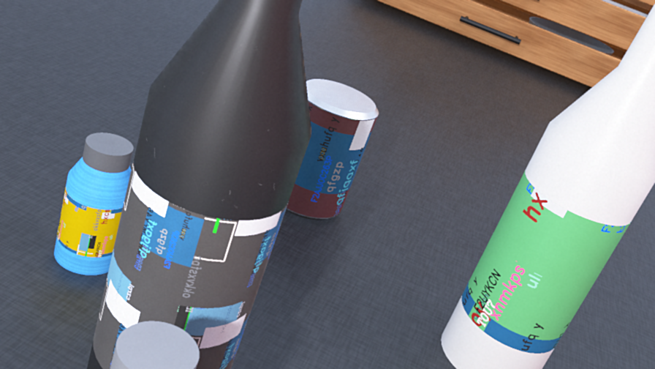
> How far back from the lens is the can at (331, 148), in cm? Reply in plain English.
Roughly 60.7 cm from the viewpoint.
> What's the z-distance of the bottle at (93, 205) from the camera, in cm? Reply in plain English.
45.5 cm, roughly.
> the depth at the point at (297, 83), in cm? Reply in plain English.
Roughly 30.6 cm from the viewpoint.
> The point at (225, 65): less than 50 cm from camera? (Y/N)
Y.
